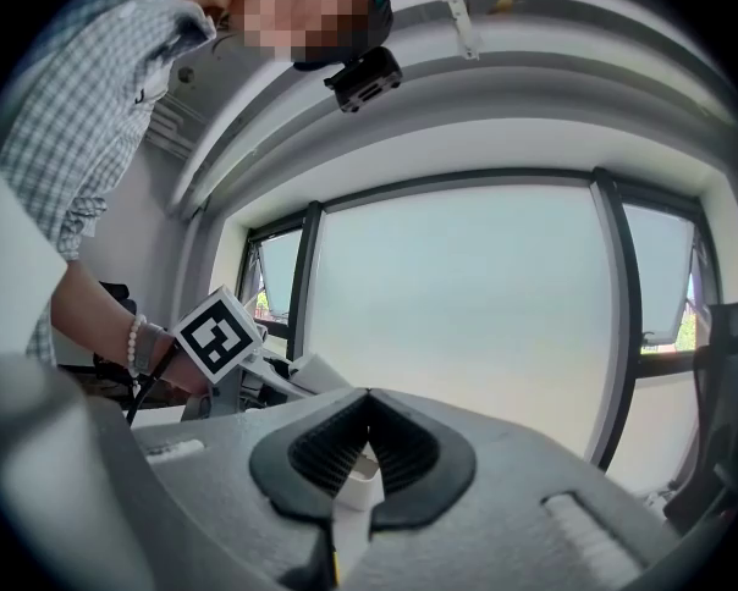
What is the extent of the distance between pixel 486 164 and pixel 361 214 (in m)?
0.733

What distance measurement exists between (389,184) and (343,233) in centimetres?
39.7

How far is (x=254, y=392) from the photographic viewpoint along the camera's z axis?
0.581ft

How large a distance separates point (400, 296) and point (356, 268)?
1.018ft

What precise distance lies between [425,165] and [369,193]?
35.5 centimetres

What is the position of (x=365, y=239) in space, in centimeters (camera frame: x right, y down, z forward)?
(-1.8, -31.9, 103.3)

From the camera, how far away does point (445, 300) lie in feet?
2.597

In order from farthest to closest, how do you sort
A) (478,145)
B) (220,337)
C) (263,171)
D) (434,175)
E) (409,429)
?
(263,171), (434,175), (478,145), (220,337), (409,429)

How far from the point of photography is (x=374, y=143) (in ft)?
2.151

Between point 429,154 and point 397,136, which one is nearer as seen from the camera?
point 397,136

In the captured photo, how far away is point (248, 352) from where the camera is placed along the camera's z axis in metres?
0.163

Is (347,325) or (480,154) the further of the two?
(347,325)

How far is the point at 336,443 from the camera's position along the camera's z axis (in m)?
0.077

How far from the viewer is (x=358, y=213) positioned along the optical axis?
108.5 cm

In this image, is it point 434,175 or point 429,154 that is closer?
point 429,154

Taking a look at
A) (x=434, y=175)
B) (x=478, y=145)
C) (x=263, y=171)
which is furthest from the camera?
(x=263, y=171)

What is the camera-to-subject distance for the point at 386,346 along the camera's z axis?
89.5 centimetres

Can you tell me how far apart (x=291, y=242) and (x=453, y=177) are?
122.2 centimetres

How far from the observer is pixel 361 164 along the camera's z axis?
78.7cm

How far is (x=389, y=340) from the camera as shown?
0.894 metres

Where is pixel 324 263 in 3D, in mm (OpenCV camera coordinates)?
(-286, -208, 1158)

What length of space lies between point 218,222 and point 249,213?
619mm

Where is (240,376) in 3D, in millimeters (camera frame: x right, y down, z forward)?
(-142, 90, 171)
